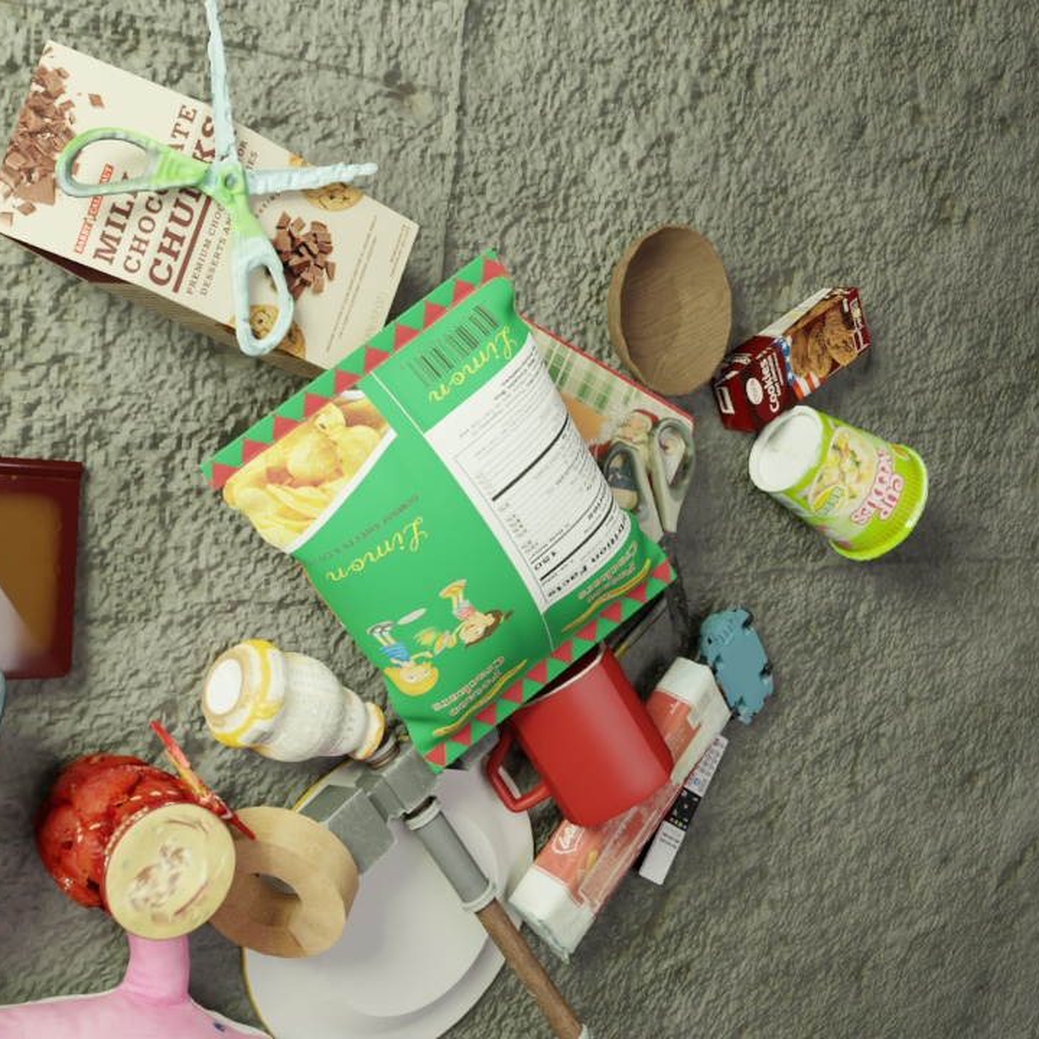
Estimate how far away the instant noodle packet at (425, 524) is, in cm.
76.0
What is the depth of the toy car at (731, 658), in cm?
102.2
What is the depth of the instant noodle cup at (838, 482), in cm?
101.2
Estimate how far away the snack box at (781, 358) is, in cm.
100.3
